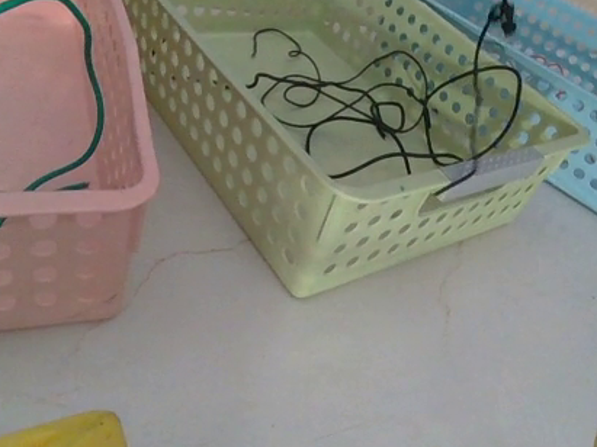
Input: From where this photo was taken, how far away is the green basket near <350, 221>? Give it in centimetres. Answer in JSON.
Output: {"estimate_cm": 25.5}
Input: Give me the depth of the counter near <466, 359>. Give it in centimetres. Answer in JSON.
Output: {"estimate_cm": 29.4}
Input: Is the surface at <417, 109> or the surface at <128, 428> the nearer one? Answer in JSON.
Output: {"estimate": "surface at <128, 428>"}
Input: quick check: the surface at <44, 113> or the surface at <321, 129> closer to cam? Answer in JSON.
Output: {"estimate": "surface at <44, 113>"}
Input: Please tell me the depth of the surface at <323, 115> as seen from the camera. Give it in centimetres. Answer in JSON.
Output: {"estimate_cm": 42.8}
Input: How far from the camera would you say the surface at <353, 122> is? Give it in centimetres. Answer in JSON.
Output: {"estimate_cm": 43.2}
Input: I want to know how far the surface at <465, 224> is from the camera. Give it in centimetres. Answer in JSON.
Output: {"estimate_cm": 34.1}
